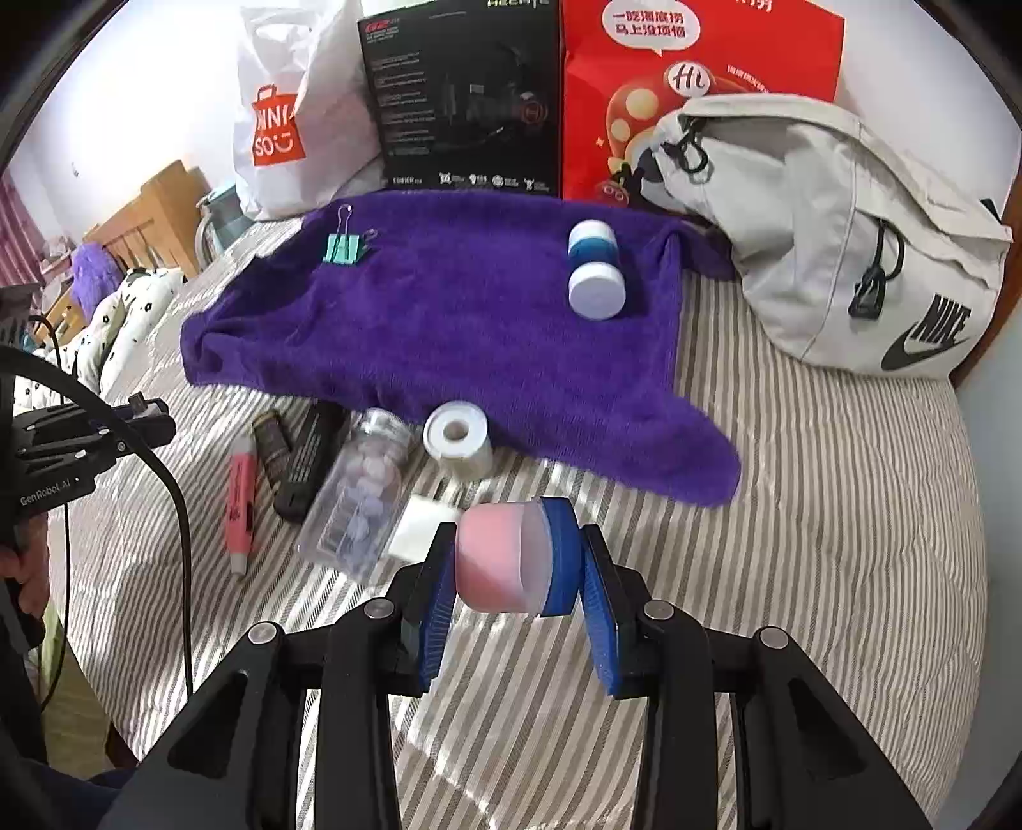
Does the white roll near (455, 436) measure under 14 millimetres across? Nope
Assuming the purple towel near (455, 306) stays put, should the white roll be carried down or up in the picture to reach it? Up
To reach where the black box near (495, 133) sits, must the white roll move closer to the camera or farther from the camera? Farther
